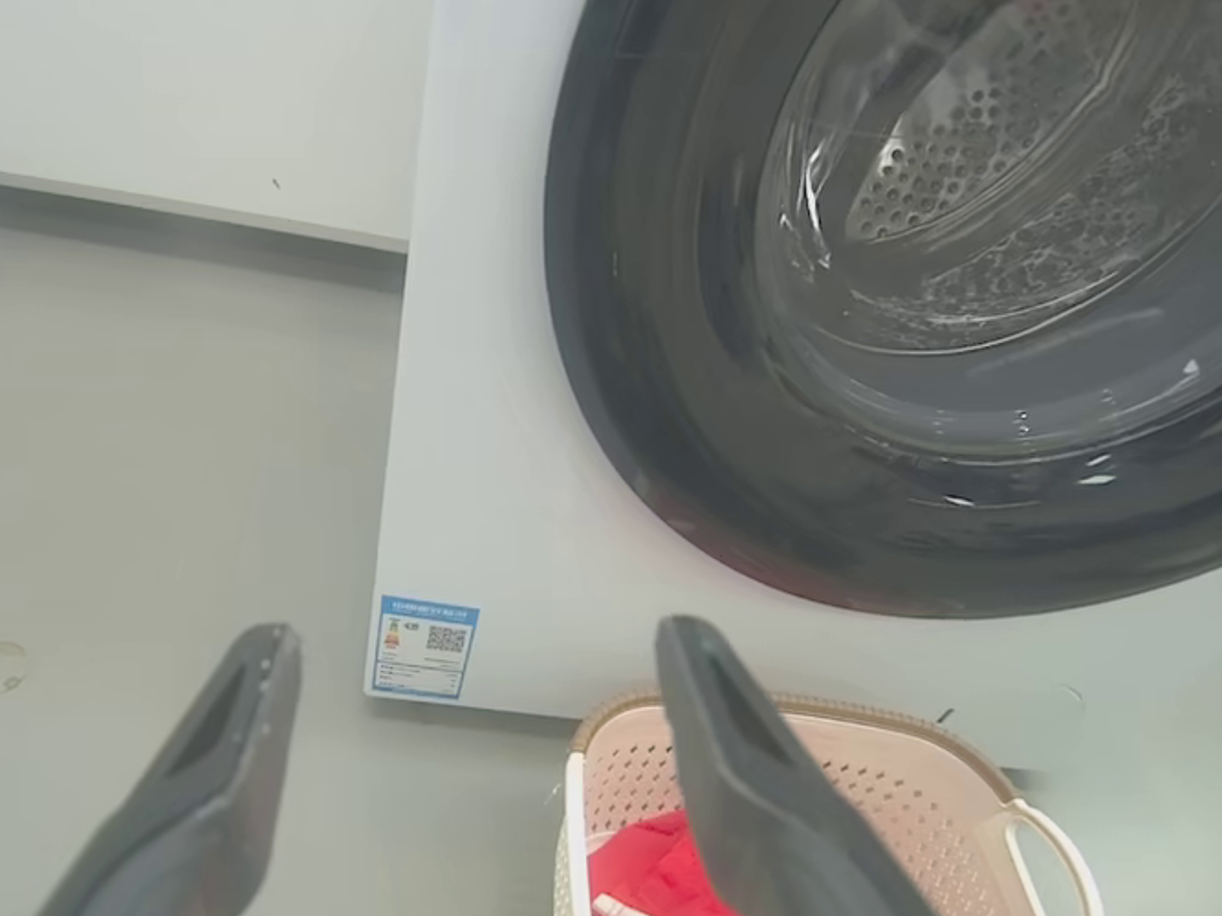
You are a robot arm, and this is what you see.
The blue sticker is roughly 7.1 centimetres across.
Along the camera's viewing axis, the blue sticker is 66.2 centimetres out.
